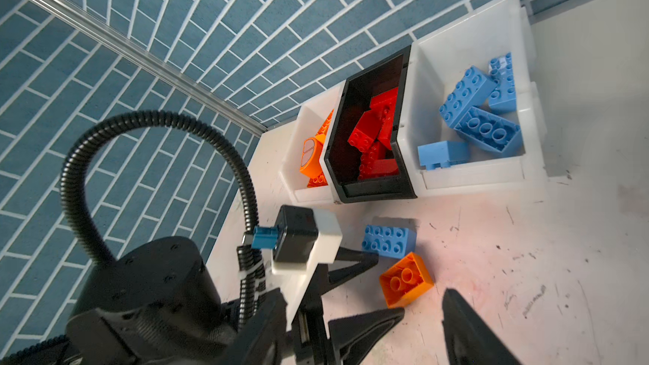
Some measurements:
Is the orange brick at pixel (407,280) beyond where the jaws end up after a 20 centimetres advance along their pointing direction? Write 1 for yes and 0 for no.
Answer: 0
From the fingertips, how would one move along the gripper's axes to arrive at the light blue brick at pixel (474,89) (cm)?
Answer: 13.1 centimetres right, 2.5 centimetres up, 22.7 centimetres forward
Check whether the end effector's approach axis comes within 3 centimetres of the black bin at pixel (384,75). Write 1 for yes and 0 for no.
Answer: 0
does the gripper need to shift right to line up with the orange brick at pixel (407,280)
Write 1 for yes and 0 for no.
Answer: 1
